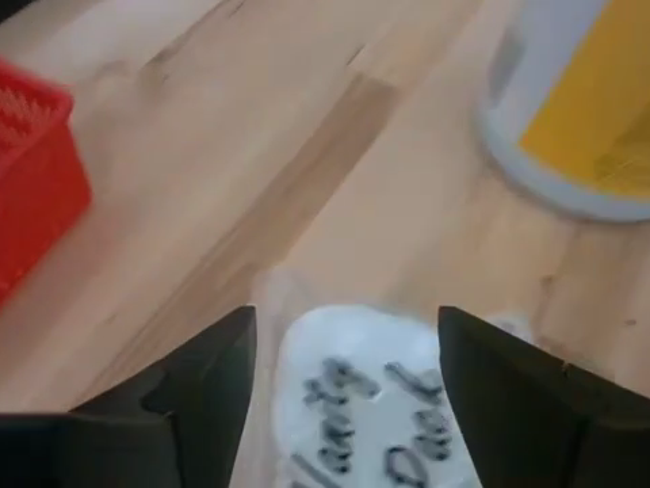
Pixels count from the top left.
Prompt: I'm trying to figure out if the spot at (592,259) or the spot at (623,82) is closer to the camera. Which?
[a] the spot at (623,82)
[b] the spot at (592,259)
Response: a

Prompt: Which object, the spot at (199,336) or the spot at (157,250), has more distance to the camera?
[a] the spot at (199,336)
[b] the spot at (157,250)
Response: b

Prompt: Which is the far one, the spot at (312,334) or the spot at (102,163)?
[a] the spot at (102,163)
[b] the spot at (312,334)
Response: a

Prompt: Estimate the distance between the camera and the spot at (239,340).
[a] 84mm
[b] 134mm
Response: a

